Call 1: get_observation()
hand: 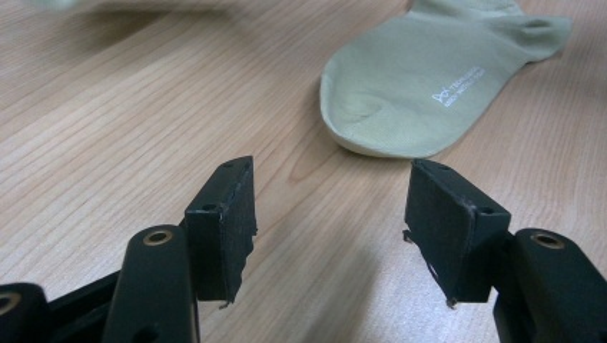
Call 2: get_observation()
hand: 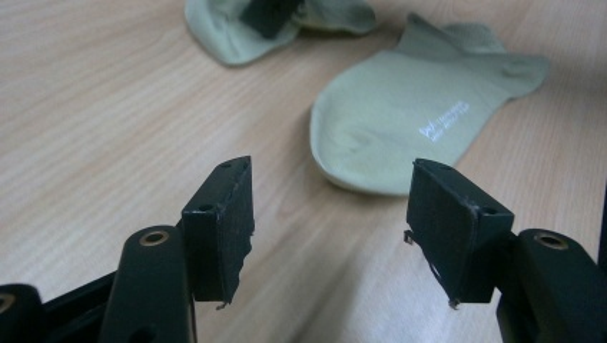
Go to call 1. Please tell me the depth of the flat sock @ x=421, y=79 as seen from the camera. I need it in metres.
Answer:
0.172 m
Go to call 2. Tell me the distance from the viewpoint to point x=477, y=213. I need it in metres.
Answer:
0.068 m
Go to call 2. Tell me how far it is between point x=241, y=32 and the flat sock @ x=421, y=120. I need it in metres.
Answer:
0.121 m
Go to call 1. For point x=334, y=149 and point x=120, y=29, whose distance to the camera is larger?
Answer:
point x=120, y=29
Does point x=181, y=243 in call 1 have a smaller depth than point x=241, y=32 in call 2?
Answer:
yes
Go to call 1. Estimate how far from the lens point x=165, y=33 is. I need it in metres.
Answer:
0.178 m
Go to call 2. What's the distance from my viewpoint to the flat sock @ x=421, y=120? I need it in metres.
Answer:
0.175 m
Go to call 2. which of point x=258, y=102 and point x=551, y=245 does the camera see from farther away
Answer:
point x=258, y=102
